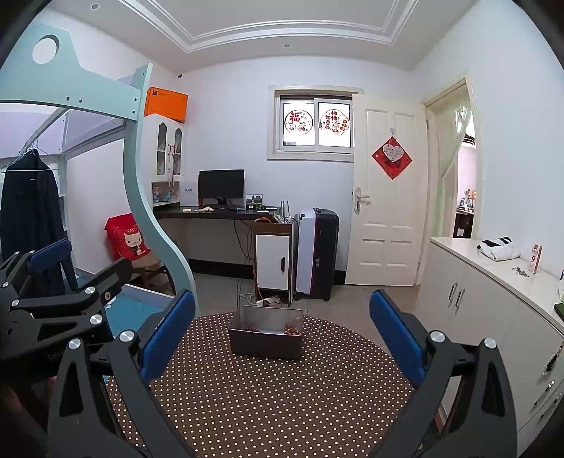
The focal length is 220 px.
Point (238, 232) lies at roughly 243 centimeters from the camera.
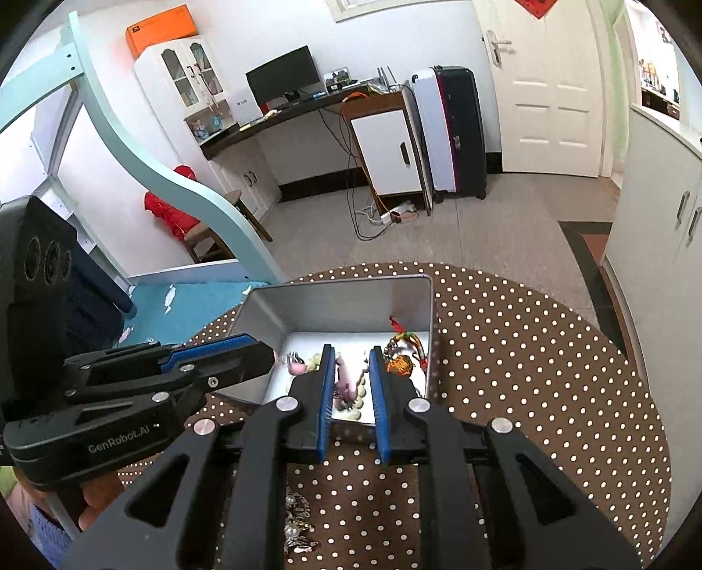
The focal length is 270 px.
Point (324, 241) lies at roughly 164 centimeters from the camera.
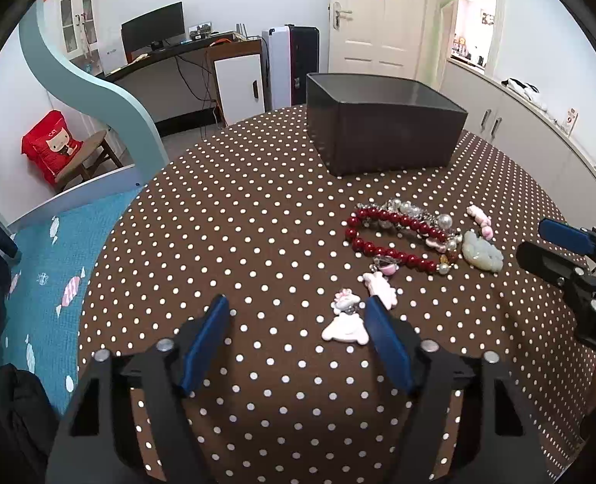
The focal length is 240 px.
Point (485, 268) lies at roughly 14 centimeters from the camera.
